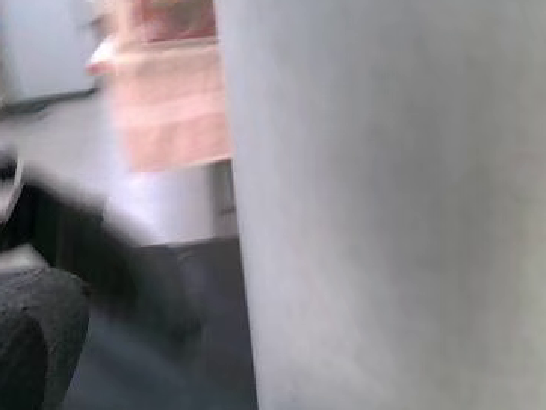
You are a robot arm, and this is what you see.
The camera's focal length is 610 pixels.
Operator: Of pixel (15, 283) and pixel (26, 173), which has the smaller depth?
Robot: pixel (15, 283)
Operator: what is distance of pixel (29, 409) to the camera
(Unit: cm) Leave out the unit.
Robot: 7.2
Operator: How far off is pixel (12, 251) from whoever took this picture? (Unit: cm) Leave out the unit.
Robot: 17.4
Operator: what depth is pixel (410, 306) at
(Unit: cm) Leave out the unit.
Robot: 5.4
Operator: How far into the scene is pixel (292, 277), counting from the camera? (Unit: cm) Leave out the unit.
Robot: 6.1
